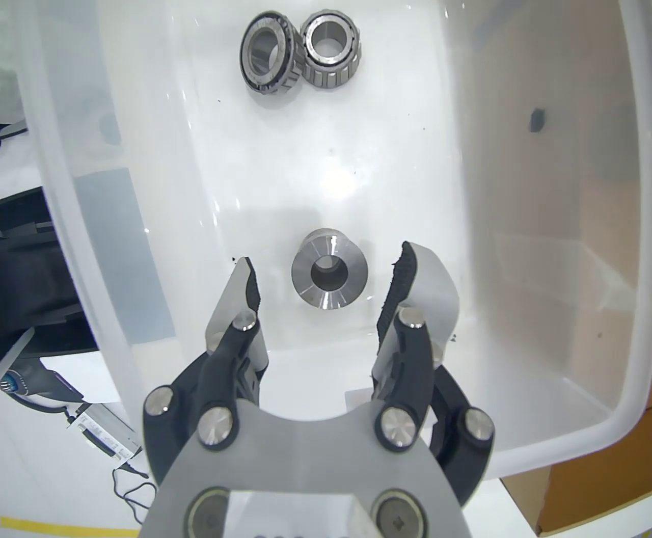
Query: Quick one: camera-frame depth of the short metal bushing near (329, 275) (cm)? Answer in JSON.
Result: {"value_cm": 12.2}
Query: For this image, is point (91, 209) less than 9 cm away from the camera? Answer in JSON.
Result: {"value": false}
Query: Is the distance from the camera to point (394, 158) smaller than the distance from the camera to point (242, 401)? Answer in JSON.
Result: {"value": false}
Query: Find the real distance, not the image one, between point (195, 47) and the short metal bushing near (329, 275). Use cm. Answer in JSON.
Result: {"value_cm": 16.3}
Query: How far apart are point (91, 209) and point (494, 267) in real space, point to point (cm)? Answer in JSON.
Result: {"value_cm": 27.2}
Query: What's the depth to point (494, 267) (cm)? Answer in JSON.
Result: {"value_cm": 15.0}
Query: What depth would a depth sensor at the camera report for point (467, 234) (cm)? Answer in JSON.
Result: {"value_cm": 16.0}
